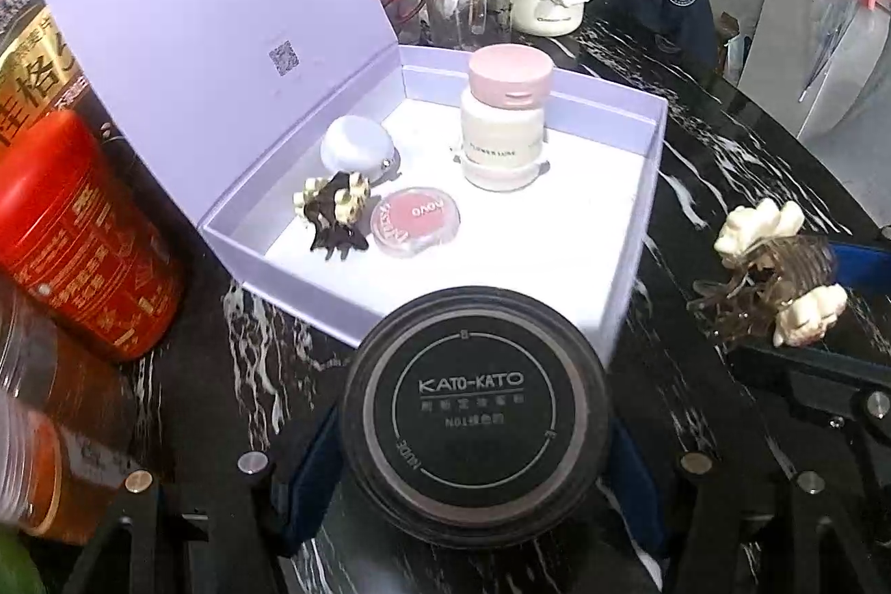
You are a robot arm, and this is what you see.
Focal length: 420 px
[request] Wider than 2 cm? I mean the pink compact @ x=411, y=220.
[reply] yep
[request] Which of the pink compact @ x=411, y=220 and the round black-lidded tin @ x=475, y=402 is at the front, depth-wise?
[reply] the round black-lidded tin
